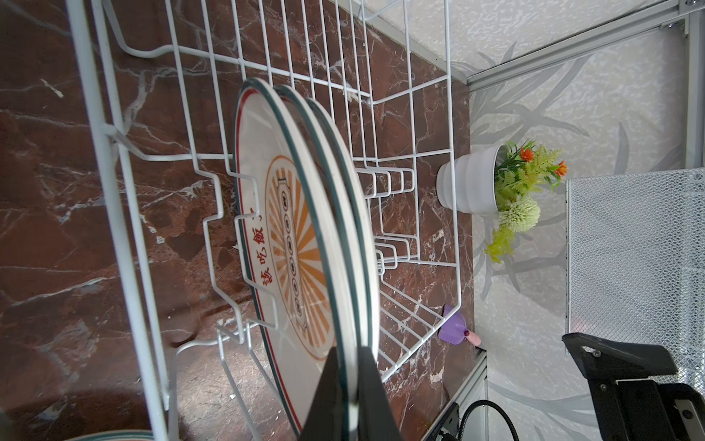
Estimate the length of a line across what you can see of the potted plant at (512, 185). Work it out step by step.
Actual size ≈ 14.2 cm
Edge pixels: (488, 149), (536, 222)
Apparent size = √((536 - 488)² + (222 - 149)²) = 87 px
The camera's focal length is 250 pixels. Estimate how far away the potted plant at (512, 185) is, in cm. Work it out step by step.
Depth = focal length × actual size / apparent size = 250 × 14.2 / 87 = 40.8 cm
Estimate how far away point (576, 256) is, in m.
0.575
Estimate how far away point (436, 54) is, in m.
0.548
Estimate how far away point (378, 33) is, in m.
0.389
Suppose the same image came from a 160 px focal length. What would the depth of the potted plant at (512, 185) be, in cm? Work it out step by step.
Depth = focal length × actual size / apparent size = 160 × 14.2 / 87 = 26.1 cm
